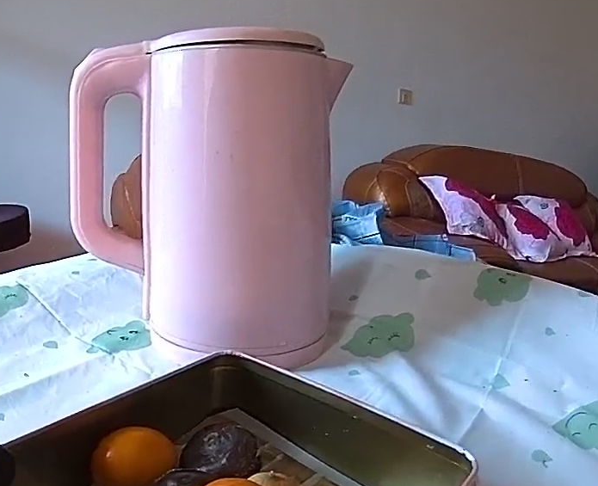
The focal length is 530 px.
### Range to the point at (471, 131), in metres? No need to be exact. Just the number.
3.14

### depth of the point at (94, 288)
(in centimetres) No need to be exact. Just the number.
44

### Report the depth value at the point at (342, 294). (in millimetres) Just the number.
450

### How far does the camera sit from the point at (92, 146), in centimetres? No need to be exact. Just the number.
36

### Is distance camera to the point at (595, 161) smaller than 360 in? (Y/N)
Y

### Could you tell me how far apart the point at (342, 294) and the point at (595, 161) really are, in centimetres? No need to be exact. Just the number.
409

